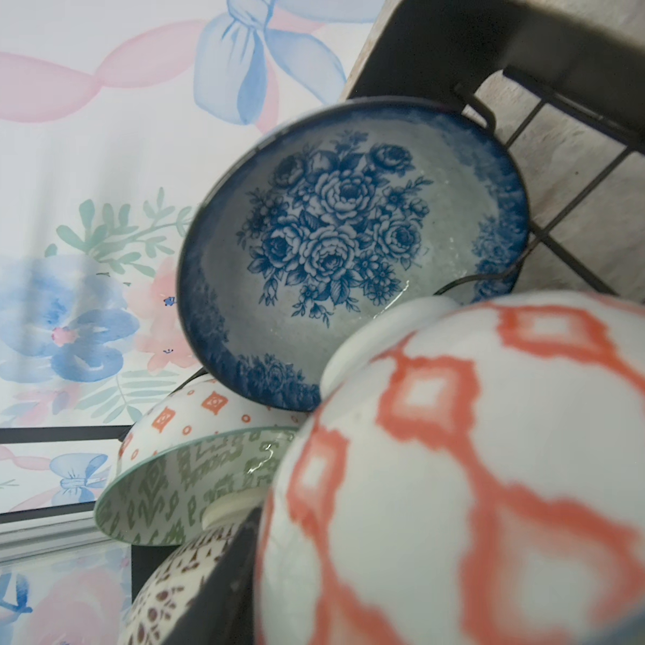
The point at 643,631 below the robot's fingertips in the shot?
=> yes
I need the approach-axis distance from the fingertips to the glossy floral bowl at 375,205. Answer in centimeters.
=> 8.9
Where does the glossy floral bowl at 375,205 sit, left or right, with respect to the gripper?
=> right
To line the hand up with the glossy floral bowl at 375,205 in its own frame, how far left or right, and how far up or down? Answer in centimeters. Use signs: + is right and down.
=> (1.8, -6.2)
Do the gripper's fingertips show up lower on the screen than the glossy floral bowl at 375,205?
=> yes
